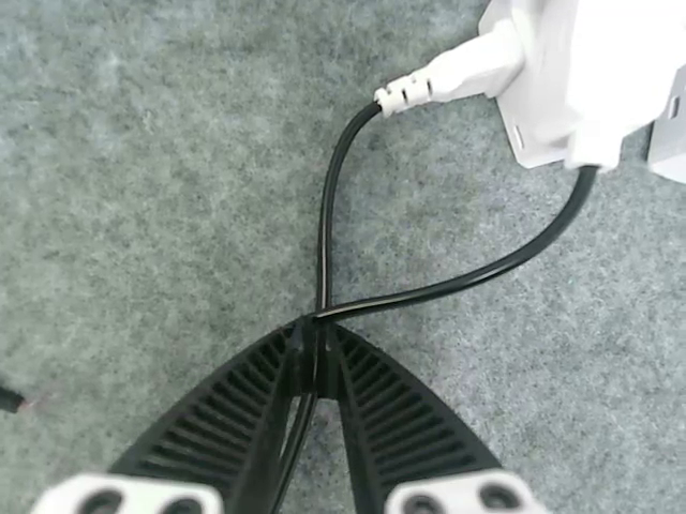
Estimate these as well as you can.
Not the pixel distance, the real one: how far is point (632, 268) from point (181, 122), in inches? ~5.7 in.
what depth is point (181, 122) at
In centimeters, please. ~13.3 cm.
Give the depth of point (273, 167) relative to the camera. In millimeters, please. ~137 mm.
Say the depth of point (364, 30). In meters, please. ~0.144 m.
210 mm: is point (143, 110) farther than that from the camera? Nope.
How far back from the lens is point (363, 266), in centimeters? ~14.0 cm.
